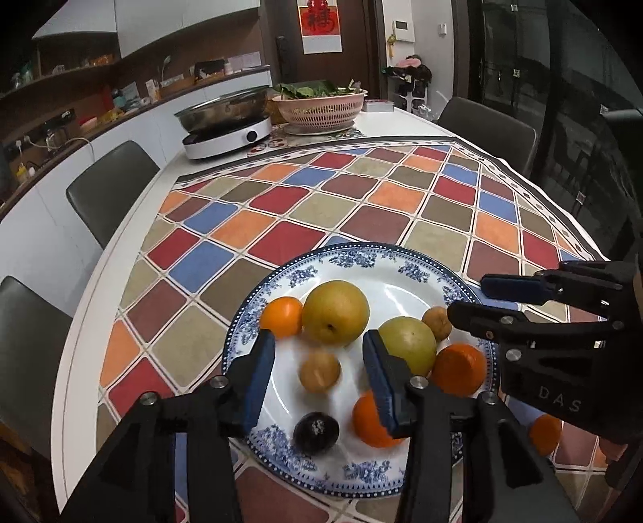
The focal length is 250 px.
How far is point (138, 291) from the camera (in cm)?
25.2
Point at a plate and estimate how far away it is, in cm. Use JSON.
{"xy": [400, 282], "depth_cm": 21.7}
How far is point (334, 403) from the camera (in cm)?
15.6
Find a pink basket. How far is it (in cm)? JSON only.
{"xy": [331, 111], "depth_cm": 47.7}
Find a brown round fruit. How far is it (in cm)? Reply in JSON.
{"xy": [436, 318], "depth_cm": 17.1}
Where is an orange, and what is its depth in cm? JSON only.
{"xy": [282, 315], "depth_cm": 17.9}
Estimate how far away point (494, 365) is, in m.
0.143
